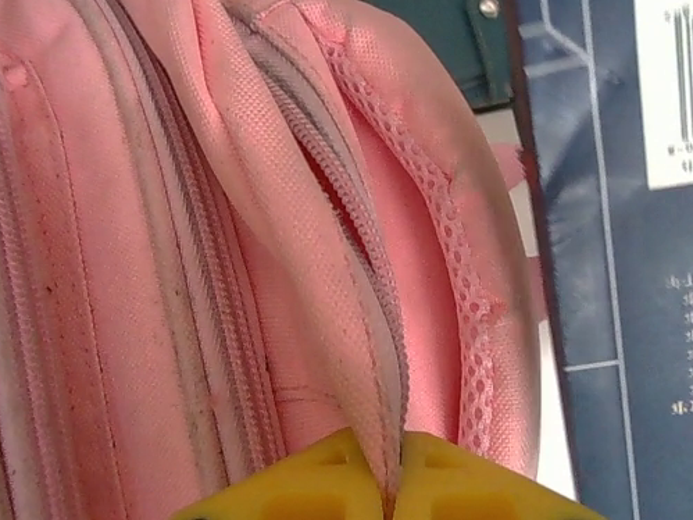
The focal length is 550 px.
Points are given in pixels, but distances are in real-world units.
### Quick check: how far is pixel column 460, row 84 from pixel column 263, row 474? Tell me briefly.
Around 217 mm.

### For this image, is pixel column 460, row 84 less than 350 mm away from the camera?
yes

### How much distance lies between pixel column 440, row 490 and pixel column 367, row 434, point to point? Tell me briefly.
Looks like 15 mm.

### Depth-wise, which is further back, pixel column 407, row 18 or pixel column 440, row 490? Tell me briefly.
The farther one is pixel column 407, row 18.

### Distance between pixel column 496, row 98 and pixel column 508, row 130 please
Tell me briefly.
About 17 mm, straight-line.

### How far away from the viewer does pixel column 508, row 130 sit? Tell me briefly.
262 mm from the camera.

